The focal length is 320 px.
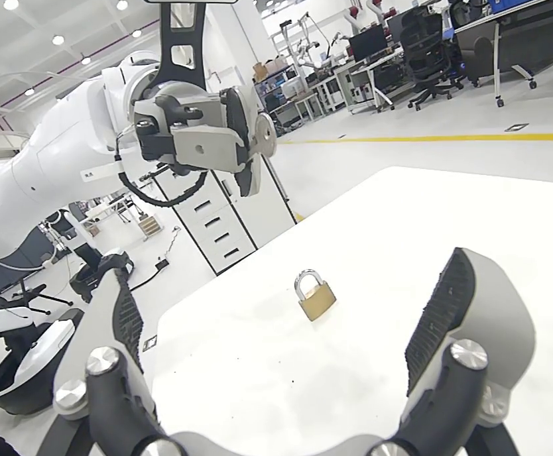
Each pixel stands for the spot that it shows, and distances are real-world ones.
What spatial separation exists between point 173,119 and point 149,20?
23.707 feet

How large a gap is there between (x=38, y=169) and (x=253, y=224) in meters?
1.89

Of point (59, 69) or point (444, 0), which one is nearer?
point (444, 0)

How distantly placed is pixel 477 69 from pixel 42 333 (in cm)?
499.8

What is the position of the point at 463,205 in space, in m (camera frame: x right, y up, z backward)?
(0.265, 0.031, -0.454)

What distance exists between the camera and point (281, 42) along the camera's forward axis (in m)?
6.13

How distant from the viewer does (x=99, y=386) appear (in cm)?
7.1

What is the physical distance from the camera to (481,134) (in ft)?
8.49

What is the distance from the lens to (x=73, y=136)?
31.1cm

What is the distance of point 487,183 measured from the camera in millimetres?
471

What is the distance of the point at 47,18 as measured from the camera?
15.064 ft

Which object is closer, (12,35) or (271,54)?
(12,35)

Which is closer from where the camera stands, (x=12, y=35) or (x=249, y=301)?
(x=249, y=301)

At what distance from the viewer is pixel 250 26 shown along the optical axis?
5629mm

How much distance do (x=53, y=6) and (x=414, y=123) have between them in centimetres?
528.6

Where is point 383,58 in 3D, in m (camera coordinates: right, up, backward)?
(1.516, 2.367, -4.600)

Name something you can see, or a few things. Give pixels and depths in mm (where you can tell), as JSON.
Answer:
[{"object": "small silver metal key", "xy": [265, 134], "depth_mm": 182}, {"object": "silver shackle", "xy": [298, 282]}]

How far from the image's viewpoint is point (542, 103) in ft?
8.31
